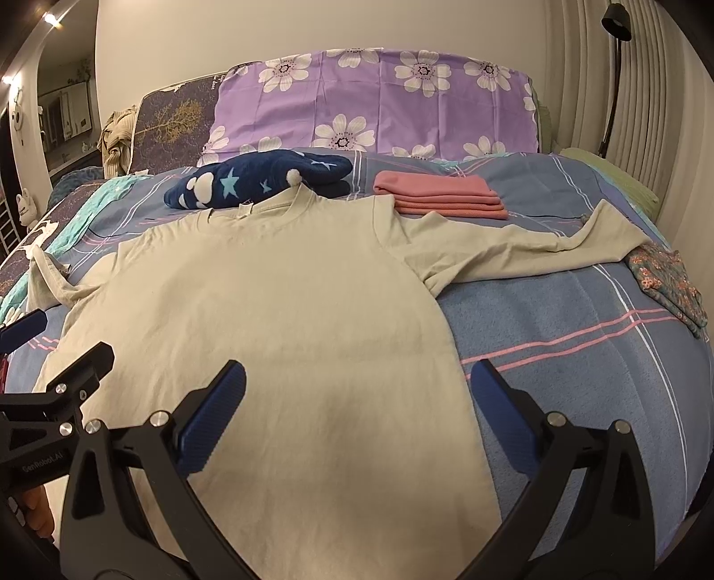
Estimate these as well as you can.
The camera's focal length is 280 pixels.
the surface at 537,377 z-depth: 0.17 m.
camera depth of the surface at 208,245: 0.32 m.
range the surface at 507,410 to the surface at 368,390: 0.11 m.
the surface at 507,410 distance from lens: 0.07 m.
